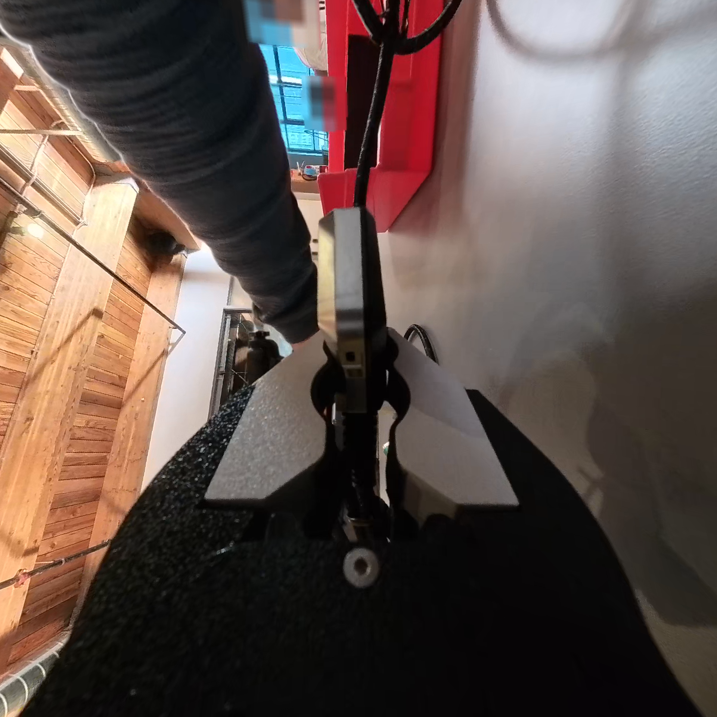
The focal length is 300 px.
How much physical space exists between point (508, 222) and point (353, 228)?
0.354 ft

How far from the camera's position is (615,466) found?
91mm

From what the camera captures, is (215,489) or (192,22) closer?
(215,489)

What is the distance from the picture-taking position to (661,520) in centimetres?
7.8

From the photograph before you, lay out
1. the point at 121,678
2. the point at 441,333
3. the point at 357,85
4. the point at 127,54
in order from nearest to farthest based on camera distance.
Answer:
the point at 121,678
the point at 127,54
the point at 441,333
the point at 357,85

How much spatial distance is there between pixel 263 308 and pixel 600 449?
282 mm

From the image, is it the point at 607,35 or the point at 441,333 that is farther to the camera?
the point at 441,333

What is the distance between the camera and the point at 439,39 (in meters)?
0.25

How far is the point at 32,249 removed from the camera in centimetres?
261.9

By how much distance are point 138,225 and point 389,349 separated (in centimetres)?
514.9

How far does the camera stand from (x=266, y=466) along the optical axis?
70 mm

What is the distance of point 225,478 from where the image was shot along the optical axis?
0.221 feet

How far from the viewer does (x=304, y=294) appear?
0.935ft

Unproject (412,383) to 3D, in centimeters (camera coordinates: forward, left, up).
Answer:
(9.7, -1.7, -0.8)

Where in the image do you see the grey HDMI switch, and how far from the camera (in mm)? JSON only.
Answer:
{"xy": [349, 287], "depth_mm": 80}

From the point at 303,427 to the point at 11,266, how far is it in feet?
12.35

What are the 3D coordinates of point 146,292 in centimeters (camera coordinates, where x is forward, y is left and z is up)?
(419.2, 294.8, 91.9)

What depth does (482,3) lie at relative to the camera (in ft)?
0.60
